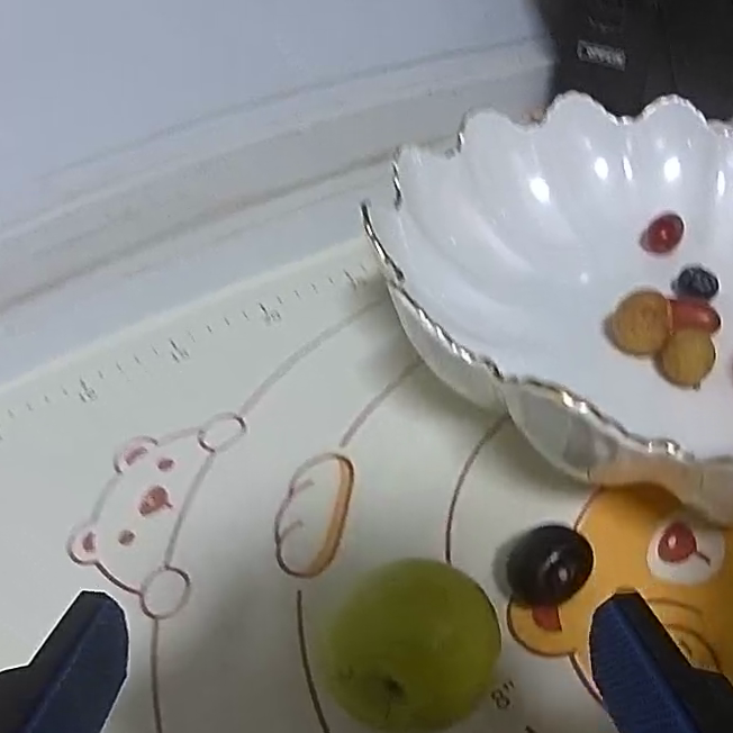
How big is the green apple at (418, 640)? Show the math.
Physical span ≈ 4.8 cm
Edge pixels: (359, 720), (468, 575)
Apparent span = √((468 − 359)² + (720 − 575)²) = 181 px
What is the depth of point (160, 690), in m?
0.202
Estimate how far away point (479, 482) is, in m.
0.250
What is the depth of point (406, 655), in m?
0.161
